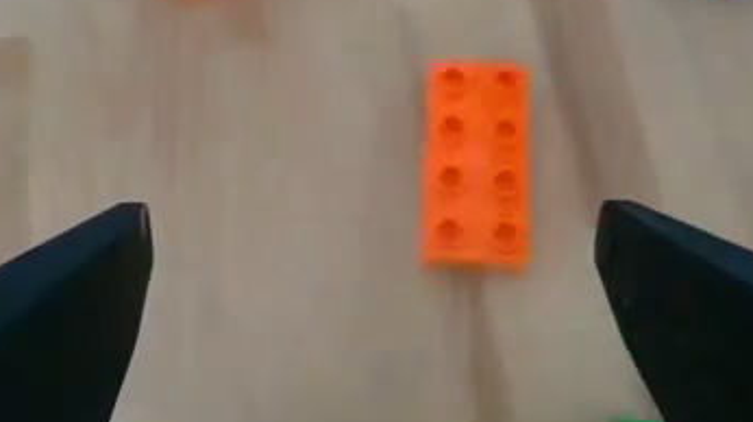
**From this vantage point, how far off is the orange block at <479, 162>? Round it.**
9 inches.

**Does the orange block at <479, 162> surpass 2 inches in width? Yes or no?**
No.

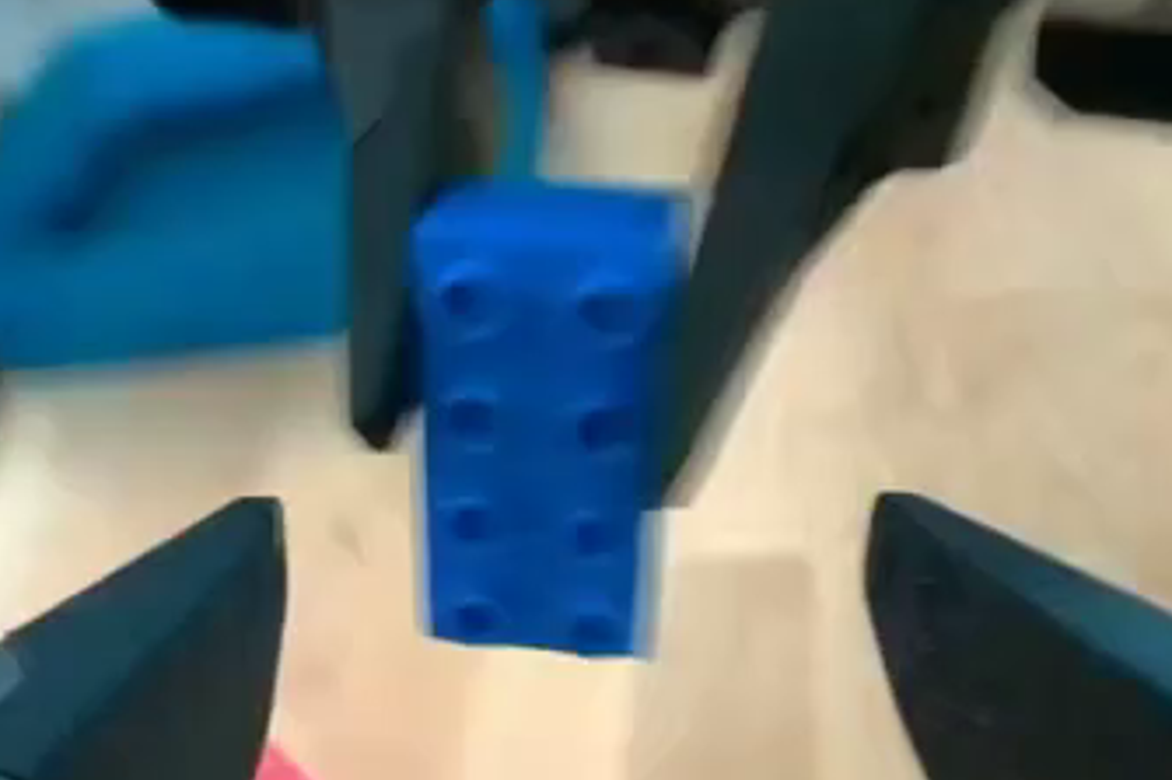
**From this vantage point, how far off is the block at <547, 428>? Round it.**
6 inches.

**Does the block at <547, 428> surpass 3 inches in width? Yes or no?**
No.

